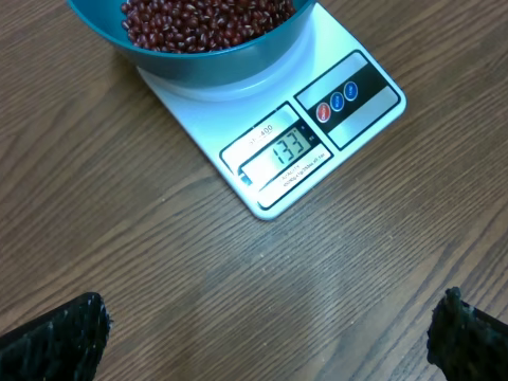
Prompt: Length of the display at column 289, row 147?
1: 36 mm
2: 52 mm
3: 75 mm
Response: 2: 52 mm

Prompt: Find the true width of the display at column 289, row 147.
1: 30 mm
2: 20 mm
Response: 2: 20 mm

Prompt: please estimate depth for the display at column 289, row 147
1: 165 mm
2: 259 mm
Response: 2: 259 mm

